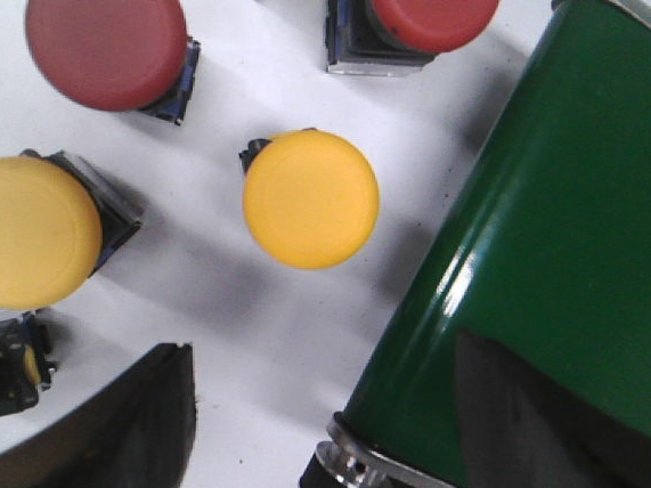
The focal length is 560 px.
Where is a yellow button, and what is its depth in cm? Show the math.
Location: (30, 230)
Endpoints: (29, 157), (29, 308)
Size in pixels = 308 − 157 = 151 px
Physical size ≈ 3.8 cm
Depth = focal length × physical size / size in pixels = 560 × 3.8 / 151 = 14.1 cm
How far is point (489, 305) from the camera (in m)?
0.173
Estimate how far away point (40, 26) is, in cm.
13.6
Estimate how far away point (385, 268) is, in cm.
23.8
